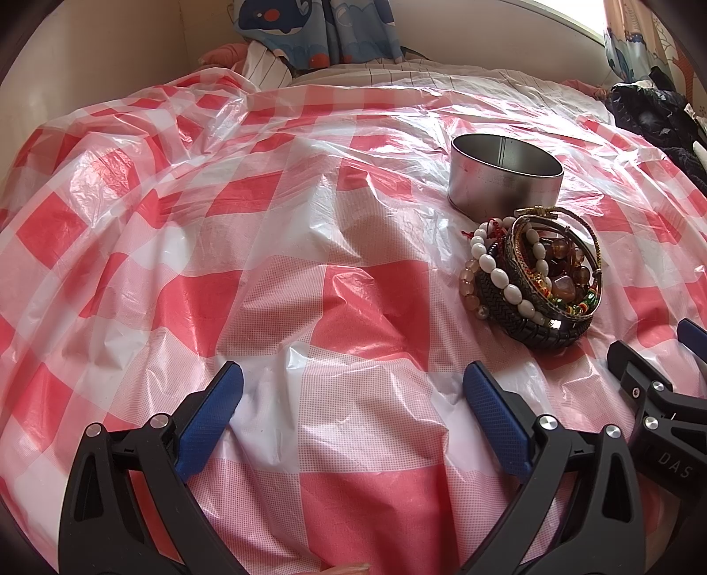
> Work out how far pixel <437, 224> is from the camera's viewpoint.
6.3 inches
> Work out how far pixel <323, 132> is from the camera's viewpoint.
11.8 inches
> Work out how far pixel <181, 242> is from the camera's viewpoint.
7.2 inches
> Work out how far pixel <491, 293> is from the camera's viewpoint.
4.9 inches
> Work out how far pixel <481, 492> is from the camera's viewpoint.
2.7 inches
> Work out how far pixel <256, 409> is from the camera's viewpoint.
3.8 inches
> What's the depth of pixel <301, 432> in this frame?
3.4 inches
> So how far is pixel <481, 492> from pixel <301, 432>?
2.7 inches
